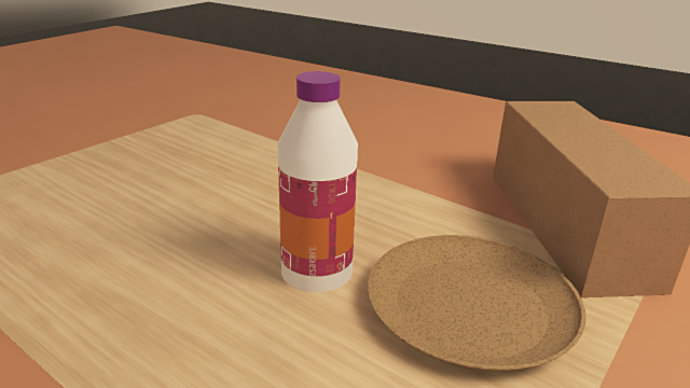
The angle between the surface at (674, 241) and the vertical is 0 degrees.
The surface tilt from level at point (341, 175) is 89 degrees.
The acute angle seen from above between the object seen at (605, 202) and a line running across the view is 85 degrees.
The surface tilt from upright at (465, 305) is 90 degrees.
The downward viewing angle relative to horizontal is 28 degrees.
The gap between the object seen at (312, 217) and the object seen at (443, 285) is 18 millimeters.
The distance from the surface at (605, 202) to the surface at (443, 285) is 133 millimeters.
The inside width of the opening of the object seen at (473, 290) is 151 millimeters.
